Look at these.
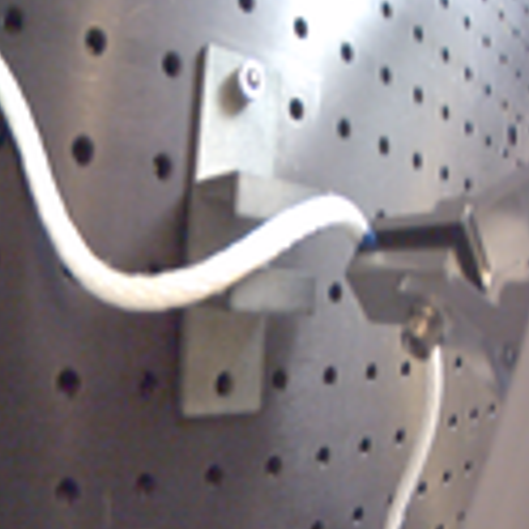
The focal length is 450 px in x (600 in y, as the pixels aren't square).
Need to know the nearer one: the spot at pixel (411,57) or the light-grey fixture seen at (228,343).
The light-grey fixture seen at (228,343)

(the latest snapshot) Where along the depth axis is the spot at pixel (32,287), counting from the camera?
11.1 centimetres

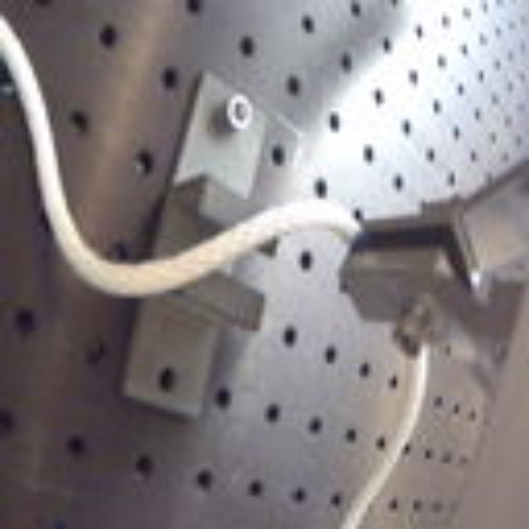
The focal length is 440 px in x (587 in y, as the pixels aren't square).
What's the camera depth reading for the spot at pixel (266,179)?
17.0 centimetres

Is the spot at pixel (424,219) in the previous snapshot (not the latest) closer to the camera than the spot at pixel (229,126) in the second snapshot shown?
Yes

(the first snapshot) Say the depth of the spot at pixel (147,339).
13.1 centimetres

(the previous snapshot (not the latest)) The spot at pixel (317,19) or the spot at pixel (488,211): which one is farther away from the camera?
The spot at pixel (317,19)

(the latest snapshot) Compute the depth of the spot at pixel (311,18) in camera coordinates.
18.3 centimetres

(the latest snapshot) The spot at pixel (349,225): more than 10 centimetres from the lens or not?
Yes

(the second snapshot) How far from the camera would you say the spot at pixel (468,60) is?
27.0 centimetres

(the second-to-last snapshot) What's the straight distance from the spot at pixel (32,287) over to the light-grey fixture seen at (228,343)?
6.2 centimetres

